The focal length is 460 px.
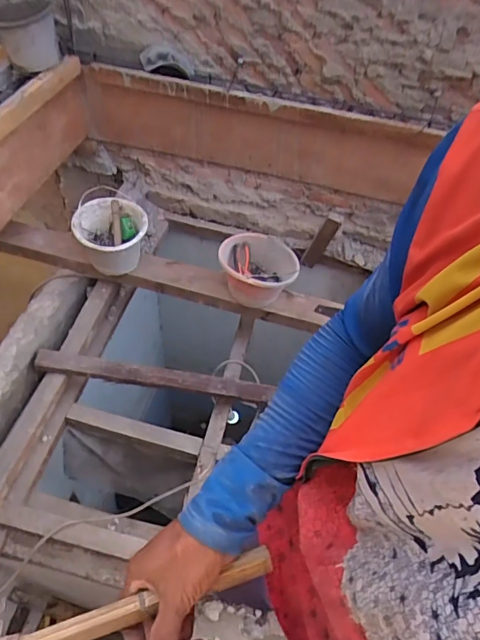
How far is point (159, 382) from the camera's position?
1.482 metres

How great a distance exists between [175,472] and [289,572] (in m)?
1.201

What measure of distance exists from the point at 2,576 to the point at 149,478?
0.562 metres

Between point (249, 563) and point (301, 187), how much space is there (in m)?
1.676

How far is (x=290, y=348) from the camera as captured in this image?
1621 millimetres

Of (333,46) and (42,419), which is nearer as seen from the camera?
(42,419)

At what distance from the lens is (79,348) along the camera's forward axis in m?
1.597

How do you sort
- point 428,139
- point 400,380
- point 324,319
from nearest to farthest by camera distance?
point 400,380
point 324,319
point 428,139

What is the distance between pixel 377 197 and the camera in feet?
6.251

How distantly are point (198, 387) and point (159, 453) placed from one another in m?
0.318

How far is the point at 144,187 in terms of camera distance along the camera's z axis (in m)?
2.033

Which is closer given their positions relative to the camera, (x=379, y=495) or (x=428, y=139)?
(x=379, y=495)

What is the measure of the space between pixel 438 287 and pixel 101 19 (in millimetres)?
1837

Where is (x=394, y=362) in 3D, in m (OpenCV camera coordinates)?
(0.093, 0.026, 0.280)

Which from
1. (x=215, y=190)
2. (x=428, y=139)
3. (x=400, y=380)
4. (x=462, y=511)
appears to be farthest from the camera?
(x=215, y=190)

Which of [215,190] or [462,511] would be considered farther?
[215,190]

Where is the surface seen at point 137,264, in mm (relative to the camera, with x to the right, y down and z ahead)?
(-351, -192, 1595)

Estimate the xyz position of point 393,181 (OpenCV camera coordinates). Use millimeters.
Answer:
(611, -552, 1848)

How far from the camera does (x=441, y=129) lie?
1661 mm

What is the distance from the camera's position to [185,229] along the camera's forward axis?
6.876 feet

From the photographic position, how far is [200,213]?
2.078m

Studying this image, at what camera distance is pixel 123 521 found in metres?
1.349

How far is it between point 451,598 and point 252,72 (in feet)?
6.006
